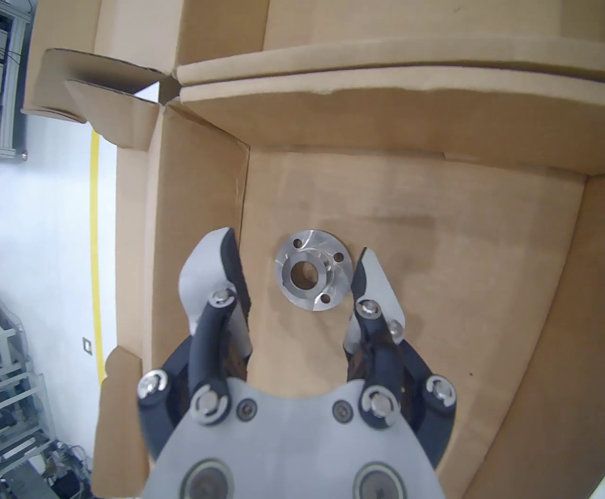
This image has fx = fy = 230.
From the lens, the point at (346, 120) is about 102 mm away.
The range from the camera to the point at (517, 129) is 78 mm.
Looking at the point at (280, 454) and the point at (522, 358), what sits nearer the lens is the point at (280, 454).
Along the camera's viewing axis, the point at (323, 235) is 150 mm out.
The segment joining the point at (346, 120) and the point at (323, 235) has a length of 69 mm.
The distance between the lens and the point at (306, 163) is 153 mm.
